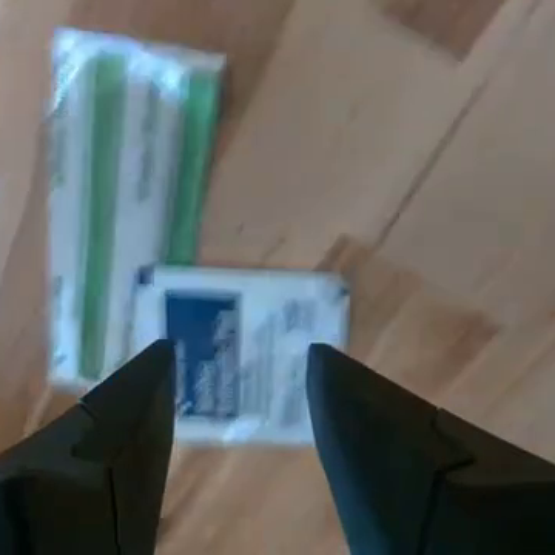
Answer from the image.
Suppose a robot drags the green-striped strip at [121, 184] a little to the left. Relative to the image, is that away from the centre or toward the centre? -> away from the centre
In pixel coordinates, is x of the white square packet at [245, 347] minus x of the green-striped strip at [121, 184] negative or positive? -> positive
